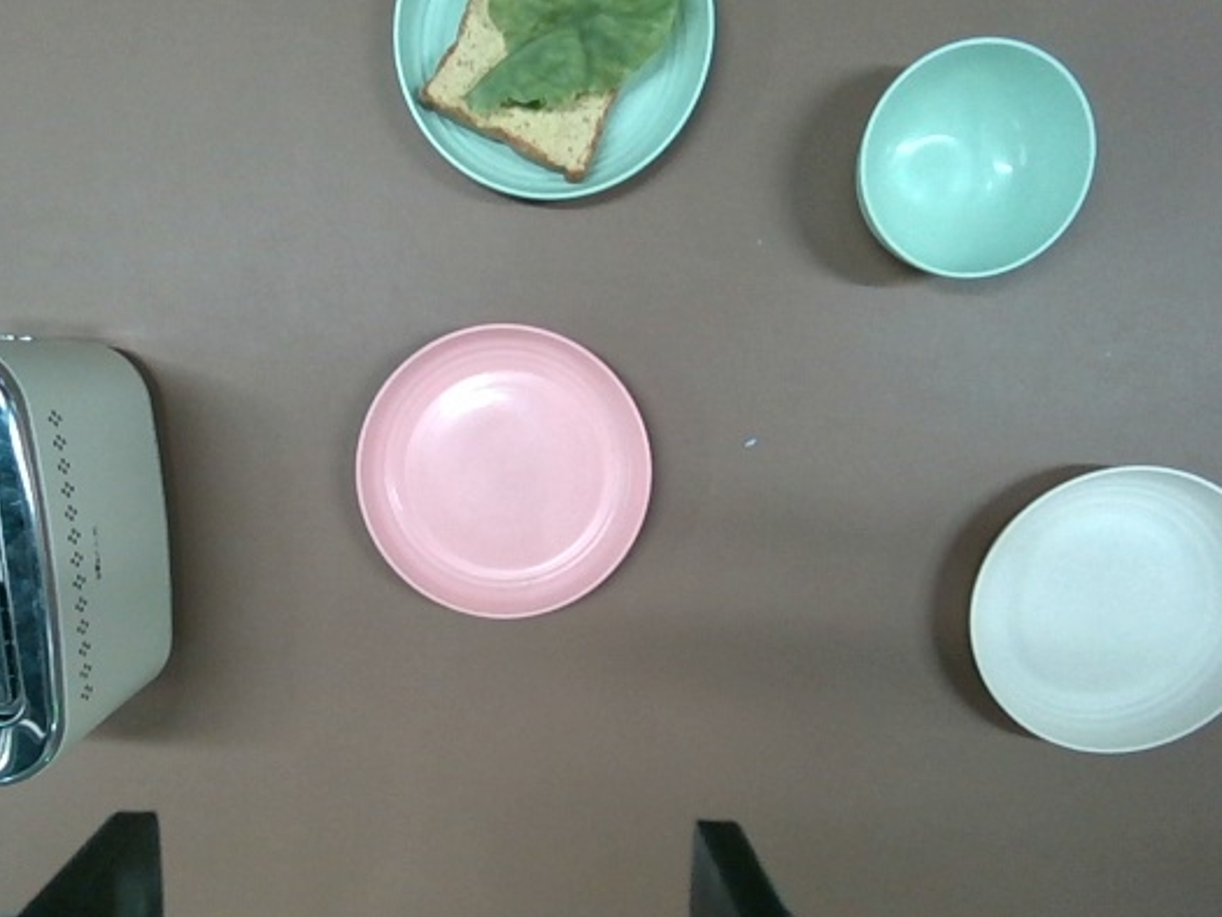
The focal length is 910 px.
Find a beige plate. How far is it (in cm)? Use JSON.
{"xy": [1106, 608], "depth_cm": 60.3}
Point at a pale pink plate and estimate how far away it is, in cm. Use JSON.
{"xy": [503, 468], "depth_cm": 62.6}
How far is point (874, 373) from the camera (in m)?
0.603
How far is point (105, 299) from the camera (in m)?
0.625
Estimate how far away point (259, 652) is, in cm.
66.4
